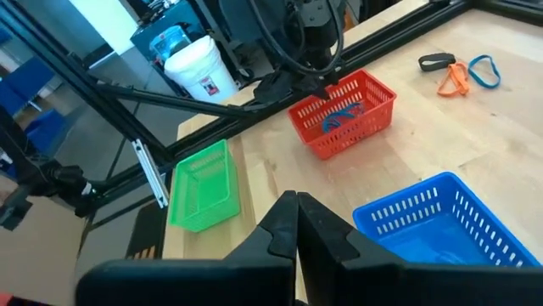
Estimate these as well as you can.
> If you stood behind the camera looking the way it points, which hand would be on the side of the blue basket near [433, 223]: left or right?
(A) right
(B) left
(A)
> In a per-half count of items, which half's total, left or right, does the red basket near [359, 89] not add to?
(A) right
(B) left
(B)
